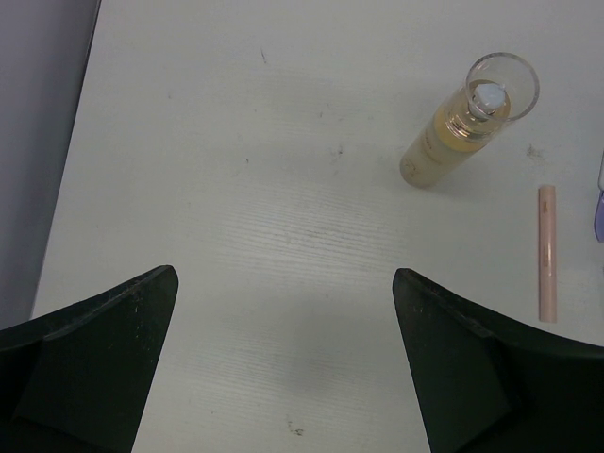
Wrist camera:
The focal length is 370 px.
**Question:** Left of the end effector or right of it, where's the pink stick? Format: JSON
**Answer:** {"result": "right"}

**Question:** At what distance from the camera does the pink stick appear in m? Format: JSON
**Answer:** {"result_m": 0.349}

